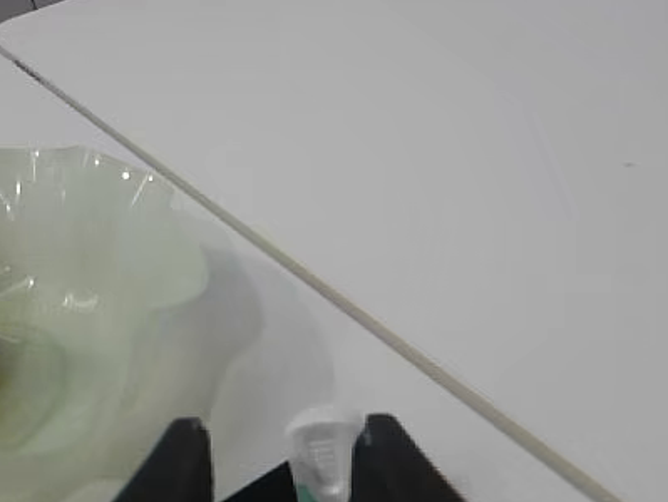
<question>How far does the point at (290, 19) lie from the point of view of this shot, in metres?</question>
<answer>0.638 m.</answer>
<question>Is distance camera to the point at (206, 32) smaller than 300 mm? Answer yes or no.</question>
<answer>No.</answer>
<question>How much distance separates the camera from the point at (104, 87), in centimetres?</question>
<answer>56.9 cm.</answer>
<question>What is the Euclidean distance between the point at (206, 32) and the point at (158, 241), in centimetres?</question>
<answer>34.4 cm.</answer>
